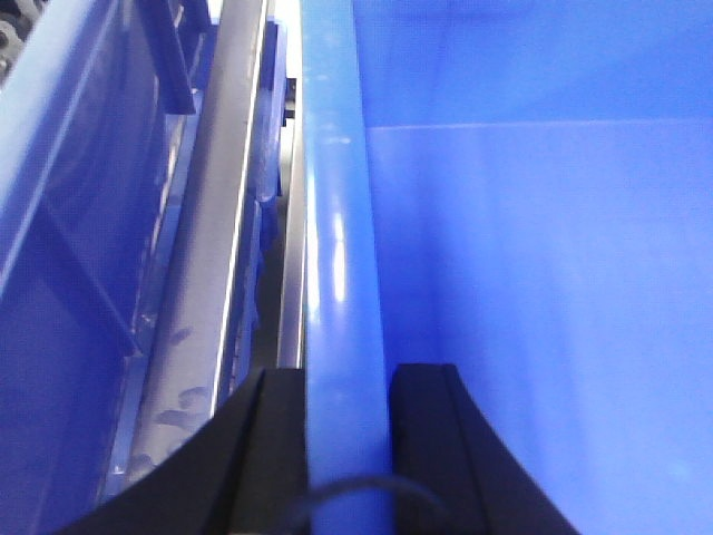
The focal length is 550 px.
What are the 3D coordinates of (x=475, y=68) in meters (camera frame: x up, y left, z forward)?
(0.091, -0.069, 0.289)

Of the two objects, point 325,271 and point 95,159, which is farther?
point 95,159

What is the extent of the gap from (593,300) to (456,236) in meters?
0.08

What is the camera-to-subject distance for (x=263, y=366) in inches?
13.55

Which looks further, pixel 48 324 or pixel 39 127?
pixel 48 324

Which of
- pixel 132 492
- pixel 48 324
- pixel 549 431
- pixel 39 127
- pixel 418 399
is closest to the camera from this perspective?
pixel 132 492

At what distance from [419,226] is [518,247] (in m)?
0.05

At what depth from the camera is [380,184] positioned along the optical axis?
318 millimetres

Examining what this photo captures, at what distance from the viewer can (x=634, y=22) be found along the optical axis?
0.27 metres

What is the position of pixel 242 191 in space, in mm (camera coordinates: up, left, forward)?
(32, 62, 338)

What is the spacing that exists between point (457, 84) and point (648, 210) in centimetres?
12.8

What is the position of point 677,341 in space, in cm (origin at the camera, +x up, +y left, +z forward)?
(-5.0, -16.9, 28.0)

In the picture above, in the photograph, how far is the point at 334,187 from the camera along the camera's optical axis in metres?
0.12

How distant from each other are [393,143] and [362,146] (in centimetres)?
21.0

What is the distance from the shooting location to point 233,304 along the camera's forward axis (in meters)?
0.30

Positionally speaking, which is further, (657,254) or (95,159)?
(657,254)

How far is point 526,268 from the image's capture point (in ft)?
0.95

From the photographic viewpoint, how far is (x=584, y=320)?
28.1cm

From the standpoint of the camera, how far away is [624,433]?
25.6 centimetres

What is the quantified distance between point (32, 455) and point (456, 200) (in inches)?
8.97

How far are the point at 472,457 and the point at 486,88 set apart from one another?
0.842ft

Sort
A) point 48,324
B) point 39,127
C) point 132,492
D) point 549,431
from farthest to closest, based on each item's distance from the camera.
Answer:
point 549,431
point 48,324
point 39,127
point 132,492

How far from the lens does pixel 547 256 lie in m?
0.29
